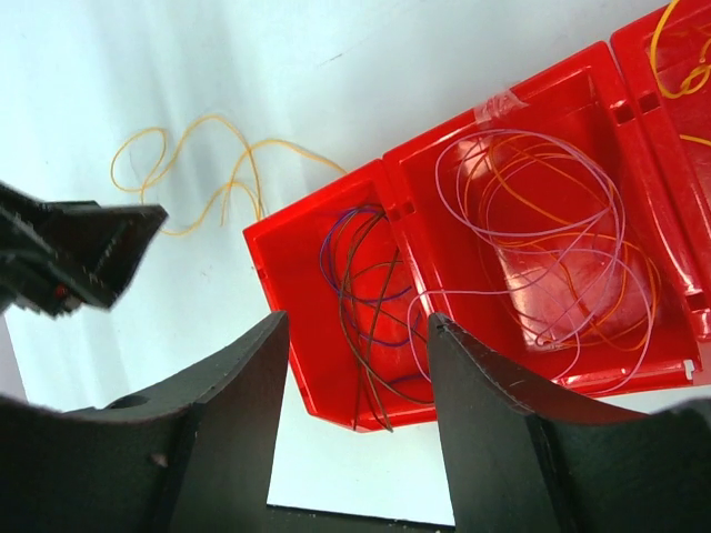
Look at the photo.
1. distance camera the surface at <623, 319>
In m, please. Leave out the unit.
0.267
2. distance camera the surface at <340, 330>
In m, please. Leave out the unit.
0.353
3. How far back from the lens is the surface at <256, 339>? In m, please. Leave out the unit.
0.112
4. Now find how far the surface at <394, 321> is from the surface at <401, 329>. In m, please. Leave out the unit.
0.008
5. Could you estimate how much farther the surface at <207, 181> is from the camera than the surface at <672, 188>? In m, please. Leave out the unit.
0.249
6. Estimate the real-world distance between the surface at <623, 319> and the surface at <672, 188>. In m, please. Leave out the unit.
0.108
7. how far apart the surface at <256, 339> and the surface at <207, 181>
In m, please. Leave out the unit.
0.363
